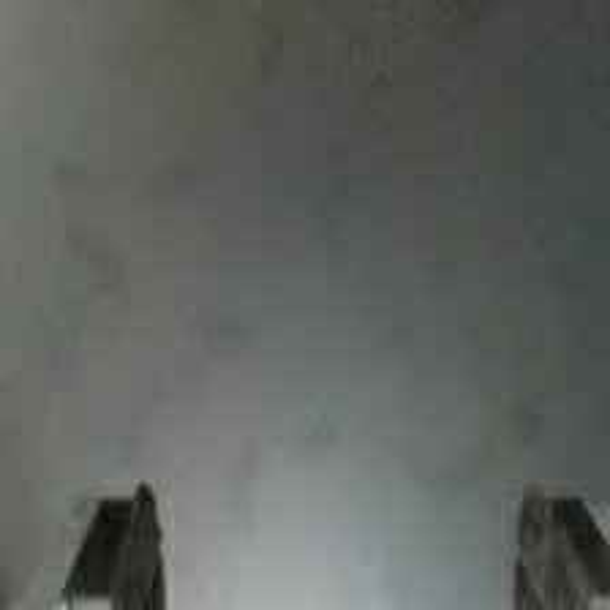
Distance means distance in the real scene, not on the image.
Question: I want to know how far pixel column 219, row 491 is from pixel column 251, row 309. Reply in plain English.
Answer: Around 40 mm, point to point.

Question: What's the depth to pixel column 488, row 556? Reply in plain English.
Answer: Approximately 158 mm.

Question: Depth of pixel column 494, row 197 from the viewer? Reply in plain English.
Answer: Looks like 136 mm.

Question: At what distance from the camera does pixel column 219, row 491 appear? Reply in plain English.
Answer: Pixel column 219, row 491 sits about 153 mm away.

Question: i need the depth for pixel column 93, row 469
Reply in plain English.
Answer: Maybe 151 mm.

